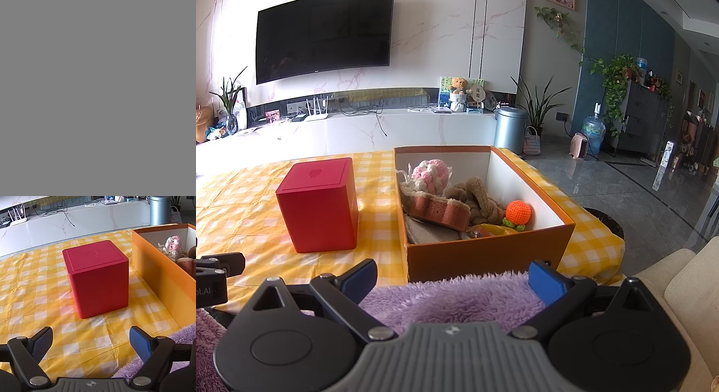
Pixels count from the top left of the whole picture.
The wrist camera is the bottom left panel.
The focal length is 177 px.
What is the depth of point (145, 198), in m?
1.88
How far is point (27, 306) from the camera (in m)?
0.44
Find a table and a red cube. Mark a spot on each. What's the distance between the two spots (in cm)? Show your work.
Table: at (7, 300), depth ≈ 46.8 cm
Red cube: at (97, 276), depth ≈ 32.7 cm
Offset in the image plane ≈ 25.8 cm
Depth offset = 46.8 - 32.7 = 14.1 cm
Straight-line distance = √(offset in the image plane² + depth offset²) = √(25.8² + 14.1²) = 29.4 cm
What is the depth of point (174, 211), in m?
1.86
